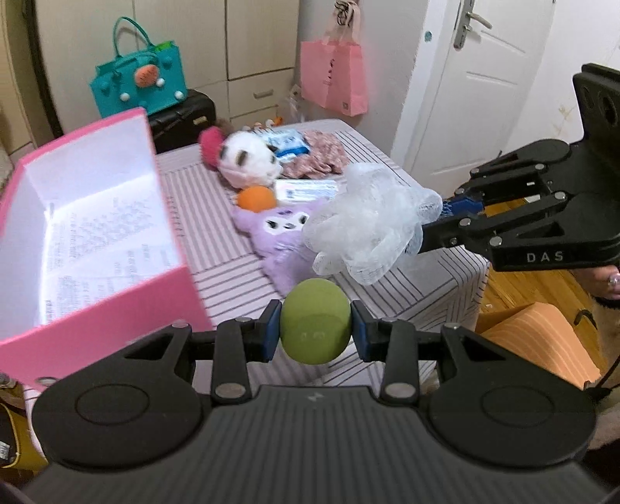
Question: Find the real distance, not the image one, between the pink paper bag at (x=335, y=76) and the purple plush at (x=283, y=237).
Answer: 34.8 inches

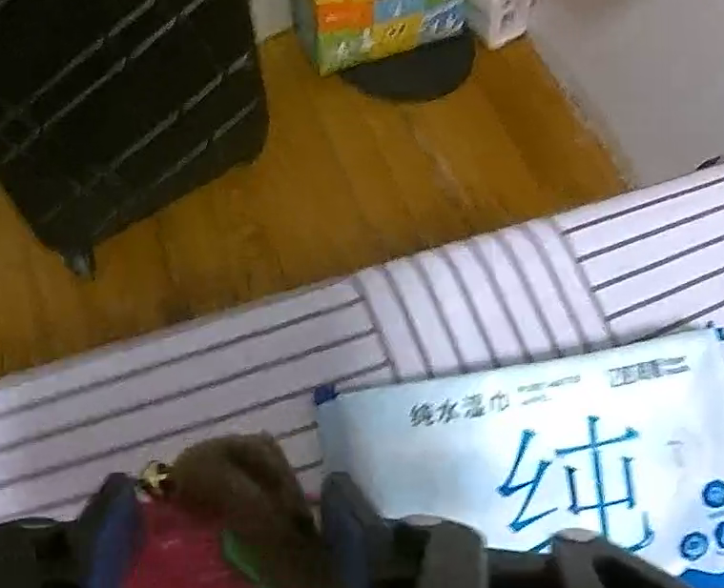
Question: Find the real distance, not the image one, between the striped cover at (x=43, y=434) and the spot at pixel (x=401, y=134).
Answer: 36.3 inches

